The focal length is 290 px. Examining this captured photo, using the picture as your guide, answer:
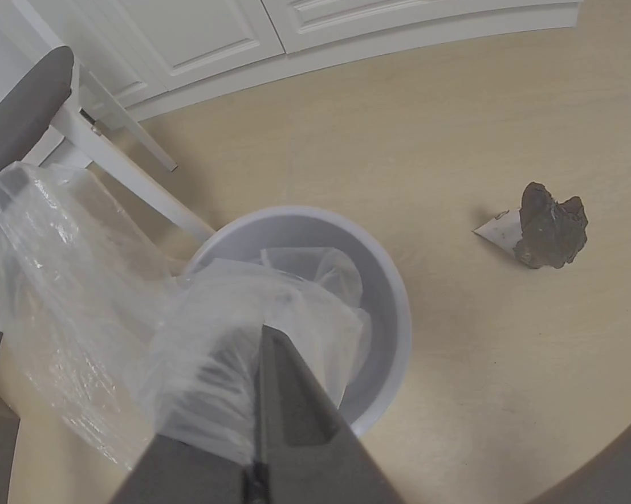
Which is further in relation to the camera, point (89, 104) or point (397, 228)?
point (89, 104)

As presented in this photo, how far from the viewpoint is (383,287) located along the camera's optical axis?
262 mm

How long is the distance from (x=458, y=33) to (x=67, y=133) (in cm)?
83.4

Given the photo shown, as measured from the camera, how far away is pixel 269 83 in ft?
2.451

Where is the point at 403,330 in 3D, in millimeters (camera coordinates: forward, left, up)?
(230, -67, -60)

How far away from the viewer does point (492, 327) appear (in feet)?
1.367

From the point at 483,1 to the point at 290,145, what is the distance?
1.873 ft

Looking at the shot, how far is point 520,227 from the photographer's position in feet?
1.278

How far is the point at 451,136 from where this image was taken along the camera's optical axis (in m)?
0.535

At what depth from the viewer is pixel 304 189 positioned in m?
0.586

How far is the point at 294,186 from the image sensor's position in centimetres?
59.7

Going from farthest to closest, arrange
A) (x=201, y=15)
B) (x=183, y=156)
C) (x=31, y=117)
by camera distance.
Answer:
(x=183, y=156) > (x=201, y=15) > (x=31, y=117)

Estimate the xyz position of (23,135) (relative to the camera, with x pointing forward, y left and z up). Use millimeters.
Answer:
(175, 268, 94)

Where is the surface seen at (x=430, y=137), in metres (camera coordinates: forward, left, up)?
(0.547, -0.232, 0.211)

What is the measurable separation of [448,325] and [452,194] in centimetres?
21.5

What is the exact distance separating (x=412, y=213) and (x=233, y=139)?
0.473 metres

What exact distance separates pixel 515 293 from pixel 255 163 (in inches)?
22.06

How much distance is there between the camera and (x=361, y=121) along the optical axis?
0.607m

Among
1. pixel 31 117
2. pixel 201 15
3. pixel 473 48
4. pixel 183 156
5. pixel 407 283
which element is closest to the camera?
pixel 31 117

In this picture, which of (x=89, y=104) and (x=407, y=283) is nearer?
(x=407, y=283)

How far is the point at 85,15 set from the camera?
45.0 centimetres

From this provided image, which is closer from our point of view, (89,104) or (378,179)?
(378,179)

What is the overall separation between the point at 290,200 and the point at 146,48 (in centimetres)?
59.5
